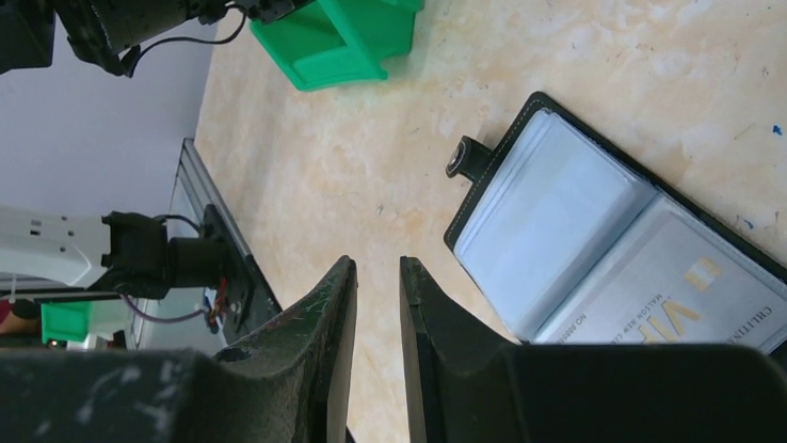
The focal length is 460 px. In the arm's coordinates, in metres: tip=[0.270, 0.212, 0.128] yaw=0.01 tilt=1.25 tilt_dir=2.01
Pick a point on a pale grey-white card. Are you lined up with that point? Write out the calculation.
Pale grey-white card: at (686, 295)
Where the gripper would land if it went straight down: (556, 271)
Gap right in the image ≈ 0.053 m
Gap up in the image ≈ -0.011 m
Image right, in the arm's axes = (cos(yaw), sin(yaw)) = (cos(0.01), sin(0.01)) = (1.000, 0.010)
Image up, in the arm's axes = (-sin(yaw), cos(yaw)) = (-0.010, 1.000)
Move = gap right · image right + gap up · image up = 0.053 · (1.000, 0.010) + (-0.011) · (-0.010, 1.000) = (0.053, -0.010) m
Goal = tip + move = (0.270, 0.212) + (0.053, -0.010) = (0.323, 0.202) m
Distance to move = √(0.053² + (-0.010)²) = 0.054 m
Lined up (within 0.02 m)? 0.054 ≥ 0.02, so no
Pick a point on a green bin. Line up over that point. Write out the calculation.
Green bin: at (349, 6)
Where the gripper would land if it went straight down: (556, 271)
Gap right in the image ≈ -0.098 m
Gap up in the image ≈ 0.162 m
Image right, in the arm's axes = (cos(yaw), sin(yaw)) = (cos(0.01), sin(0.01)) = (1.000, 0.010)
Image up, in the arm's axes = (-sin(yaw), cos(yaw)) = (-0.010, 1.000)
Move = gap right · image right + gap up · image up = -0.098 · (1.000, 0.010) + 0.162 · (-0.010, 1.000) = (-0.100, 0.161) m
Goal = tip + move = (0.270, 0.212) + (-0.100, 0.161) = (0.170, 0.373) m
Distance to move = √((-0.100)² + 0.161²) = 0.190 m
Lined up before the move (within 0.02 m)? 0.190 ≥ 0.02, so no
